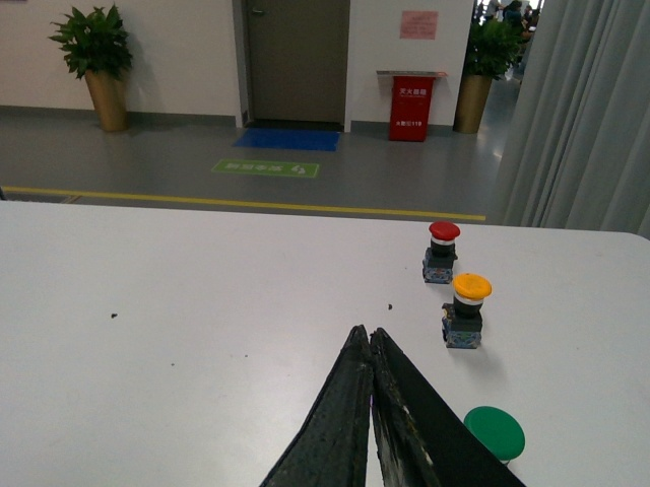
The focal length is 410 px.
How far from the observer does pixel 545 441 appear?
0.334 meters

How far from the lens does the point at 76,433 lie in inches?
13.09

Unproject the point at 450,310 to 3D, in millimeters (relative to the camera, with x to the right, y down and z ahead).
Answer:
(127, 64, 411)

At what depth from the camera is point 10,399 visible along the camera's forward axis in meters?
0.360

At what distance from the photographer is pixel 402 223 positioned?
64.9 centimetres

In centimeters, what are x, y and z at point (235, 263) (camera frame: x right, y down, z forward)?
(-12.4, 2.0, 55.3)

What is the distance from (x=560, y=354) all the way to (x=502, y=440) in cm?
21.7

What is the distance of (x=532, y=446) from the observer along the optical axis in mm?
330

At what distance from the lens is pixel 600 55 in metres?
0.999

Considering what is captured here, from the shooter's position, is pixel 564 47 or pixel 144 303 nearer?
pixel 144 303

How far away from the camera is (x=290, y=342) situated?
425mm

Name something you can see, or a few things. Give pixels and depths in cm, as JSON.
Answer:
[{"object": "green cap", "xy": [497, 431], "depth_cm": 25.2}, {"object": "red button", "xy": [442, 251], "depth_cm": 49.3}, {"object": "yellow button", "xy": [467, 309], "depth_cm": 39.2}]

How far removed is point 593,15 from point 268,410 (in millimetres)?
1266

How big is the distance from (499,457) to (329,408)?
22.0cm

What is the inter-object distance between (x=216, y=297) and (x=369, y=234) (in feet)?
0.823

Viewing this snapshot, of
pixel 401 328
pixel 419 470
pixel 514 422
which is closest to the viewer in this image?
pixel 419 470

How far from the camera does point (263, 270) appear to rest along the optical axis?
0.539 meters

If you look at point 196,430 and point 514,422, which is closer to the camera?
point 514,422
